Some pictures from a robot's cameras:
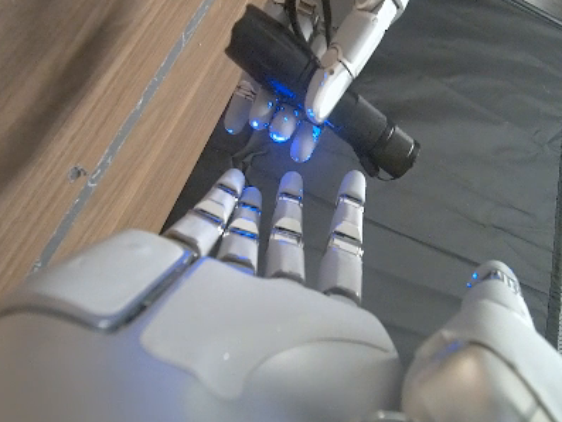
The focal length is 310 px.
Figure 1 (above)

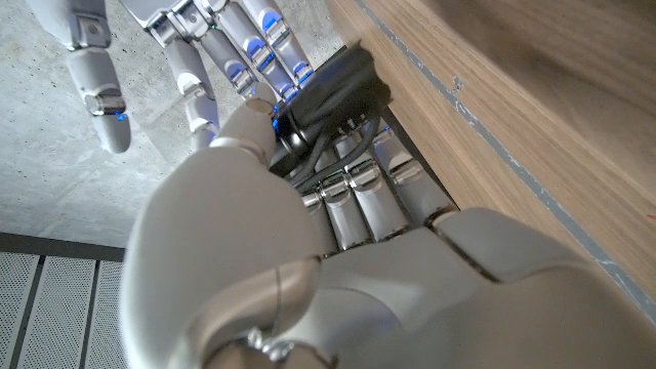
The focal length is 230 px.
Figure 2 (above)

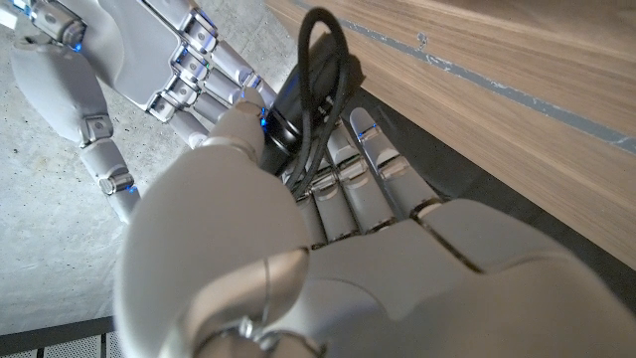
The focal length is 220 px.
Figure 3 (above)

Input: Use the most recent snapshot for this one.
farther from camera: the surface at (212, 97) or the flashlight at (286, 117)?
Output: the surface at (212, 97)
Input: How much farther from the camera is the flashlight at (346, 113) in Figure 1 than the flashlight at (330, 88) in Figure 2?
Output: 0.097 m
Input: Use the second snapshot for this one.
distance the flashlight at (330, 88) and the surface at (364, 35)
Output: 0.479 m
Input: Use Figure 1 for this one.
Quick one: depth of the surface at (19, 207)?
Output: 0.242 m
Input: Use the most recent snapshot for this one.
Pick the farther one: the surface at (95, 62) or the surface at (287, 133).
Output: the surface at (95, 62)
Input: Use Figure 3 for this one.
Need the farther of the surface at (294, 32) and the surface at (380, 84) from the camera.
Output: the surface at (294, 32)
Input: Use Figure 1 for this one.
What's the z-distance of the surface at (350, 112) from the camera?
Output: 0.200 m
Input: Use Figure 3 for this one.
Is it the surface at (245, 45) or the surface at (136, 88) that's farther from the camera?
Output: the surface at (245, 45)
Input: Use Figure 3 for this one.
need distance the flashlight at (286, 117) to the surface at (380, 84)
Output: 0.436 m
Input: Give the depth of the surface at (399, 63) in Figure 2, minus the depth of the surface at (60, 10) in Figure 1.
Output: 0.182 m
